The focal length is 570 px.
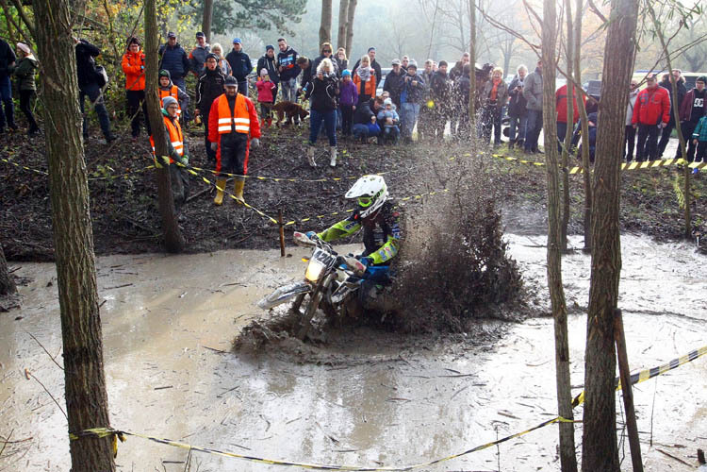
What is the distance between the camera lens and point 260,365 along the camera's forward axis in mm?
5836

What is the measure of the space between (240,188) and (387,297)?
4.98m

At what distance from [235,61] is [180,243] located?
19.4 ft

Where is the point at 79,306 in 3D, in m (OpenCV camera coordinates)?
(-1.46, 0.37, 3.04)

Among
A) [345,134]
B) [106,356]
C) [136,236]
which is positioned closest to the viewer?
[106,356]

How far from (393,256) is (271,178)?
5.66 m

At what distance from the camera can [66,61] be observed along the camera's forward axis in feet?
9.13

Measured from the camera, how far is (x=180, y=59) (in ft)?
41.3

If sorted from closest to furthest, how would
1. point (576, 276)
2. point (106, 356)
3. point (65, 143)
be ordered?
point (65, 143)
point (106, 356)
point (576, 276)

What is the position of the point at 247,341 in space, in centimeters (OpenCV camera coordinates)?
(-114, 113, 614)

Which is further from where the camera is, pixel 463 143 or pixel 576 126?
pixel 576 126

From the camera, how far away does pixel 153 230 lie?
9875mm

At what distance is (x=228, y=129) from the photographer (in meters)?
10.3

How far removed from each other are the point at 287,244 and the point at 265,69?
6625 mm

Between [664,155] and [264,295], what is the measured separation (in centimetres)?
1373

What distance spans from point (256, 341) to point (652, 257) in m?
6.72

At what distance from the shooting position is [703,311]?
7082 mm

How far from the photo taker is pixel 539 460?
14.1 ft

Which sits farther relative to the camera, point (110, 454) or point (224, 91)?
point (224, 91)

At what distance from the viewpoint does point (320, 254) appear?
19.8 ft

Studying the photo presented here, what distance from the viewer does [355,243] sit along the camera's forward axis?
9.98m

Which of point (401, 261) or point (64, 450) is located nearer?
point (64, 450)

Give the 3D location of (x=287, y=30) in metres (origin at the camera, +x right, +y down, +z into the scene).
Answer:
(-2.97, -9.28, 25.83)
